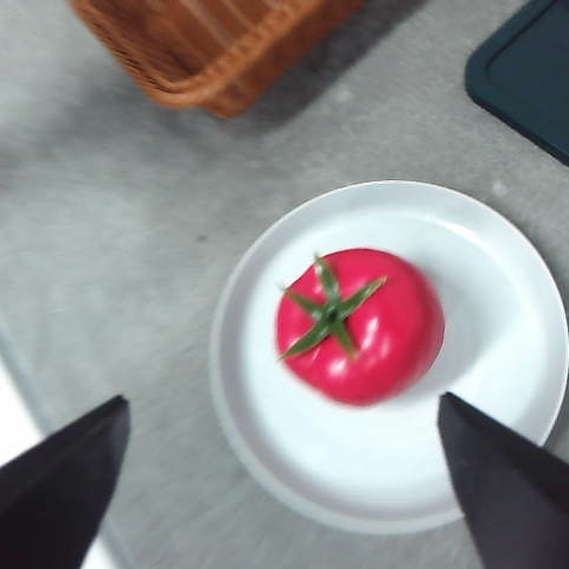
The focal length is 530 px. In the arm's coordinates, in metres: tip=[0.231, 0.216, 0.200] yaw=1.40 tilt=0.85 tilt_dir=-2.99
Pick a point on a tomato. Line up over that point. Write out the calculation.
Tomato: at (359, 324)
Spot straight below the gripper: (394, 473)
Gap right in the image ≈ -0.002 m
Gap up in the image ≈ 0.060 m
Image right, in the arm's axes = (cos(yaw), sin(yaw)) = (cos(1.40), sin(1.40)) = (0.170, 0.985)
Image up, in the arm's axes = (-sin(yaw), cos(yaw)) = (-0.985, 0.170)
Move = gap right · image right + gap up · image up = -0.002 · (0.170, 0.985) + 0.060 · (-0.985, 0.170) = (-0.059, 0.008) m
New position = tip + move = (0.231, 0.216) + (-0.059, 0.008) = (0.172, 0.224) m
Distance to move = √((-0.059)² + 0.008²) = 0.060 m
Lined up before the move (within 0.02 m)? 0.060 ≥ 0.02, so no
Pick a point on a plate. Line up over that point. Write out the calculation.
Plate: at (511, 355)
Spot straight below the gripper: (394, 473)
Gap right in the image ≈ 0.064 m
Gap up in the image ≈ 0.057 m
Image right, in the arm's axes = (cos(yaw), sin(yaw)) = (cos(1.40), sin(1.40)) = (0.170, 0.985)
Image up, in the arm's axes = (-sin(yaw), cos(yaw)) = (-0.985, 0.170)
Move = gap right · image right + gap up · image up = 0.064 · (0.170, 0.985) + 0.057 · (-0.985, 0.170) = (-0.045, 0.073) m
New position = tip + move = (0.231, 0.216) + (-0.045, 0.073) = (0.186, 0.289) m
Distance to move = √((-0.045)² + 0.073²) = 0.086 m
Lined up before the move (within 0.02 m)? 0.086 ≥ 0.02, so no
